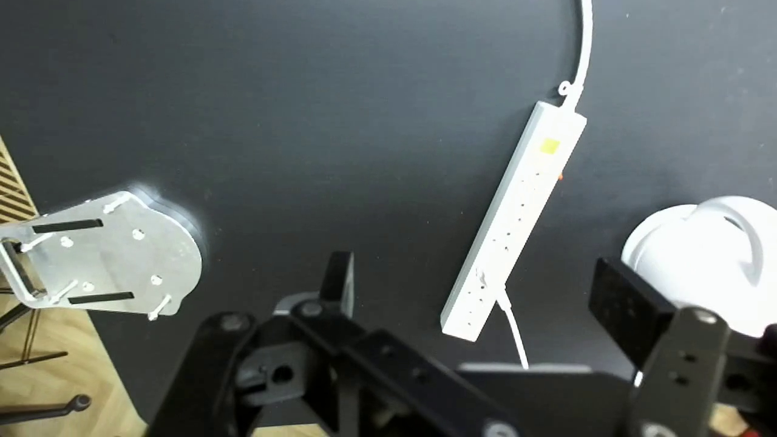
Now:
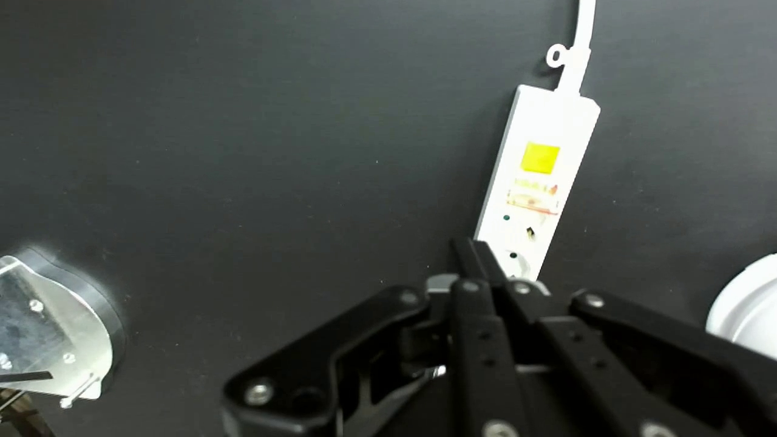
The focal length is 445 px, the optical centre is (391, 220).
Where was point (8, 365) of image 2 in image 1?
[90, 287]
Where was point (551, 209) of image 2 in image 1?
[549, 178]
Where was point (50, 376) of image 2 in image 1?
[131, 296]
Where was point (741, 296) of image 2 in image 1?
[640, 237]
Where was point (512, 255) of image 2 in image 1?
[521, 205]
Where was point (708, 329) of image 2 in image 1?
[622, 258]
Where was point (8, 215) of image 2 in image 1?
[125, 158]
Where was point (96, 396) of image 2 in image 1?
[173, 312]
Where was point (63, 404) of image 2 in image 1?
[149, 320]
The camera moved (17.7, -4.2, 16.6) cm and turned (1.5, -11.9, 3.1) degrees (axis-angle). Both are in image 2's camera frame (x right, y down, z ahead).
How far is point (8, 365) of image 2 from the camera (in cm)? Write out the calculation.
Same point in image 1: (90, 287)
Lens distortion: small
With the camera's turn undone = (90, 287) rotated by (-1.5, 11.9, -3.1) degrees = (212, 304)
Disparity in x = 212 - 8 = 204 px
Pixels from centre = 212 - 391 = -179 px
Depth = (focal length * move right - pixels from centre * move ahead) / disparity = (445 * 17.7 - (-179) * 16.6) / 204 = (7876.5 - (-2971.4)) / 204 = 10847.9 / 204 = 53.2 cm
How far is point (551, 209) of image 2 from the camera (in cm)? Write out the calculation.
Same point in image 1: (549, 178)
Lens distortion: small
With the camera's turn undone = (549, 178) rotated by (-1.5, 11.9, -3.1) degrees = (660, 174)
Disparity in x = 660 - 551 = 109 px
Pixels from centre = 660 - 391 = 269 px
Depth = (focal length * move right - pixels from centre * move ahead) / disparity = (445 * 17.7 - 269 * 16.6) / 109 = (7876.5 - 4465.4) / 109 = 3411.1 / 109 = 31.3 cm
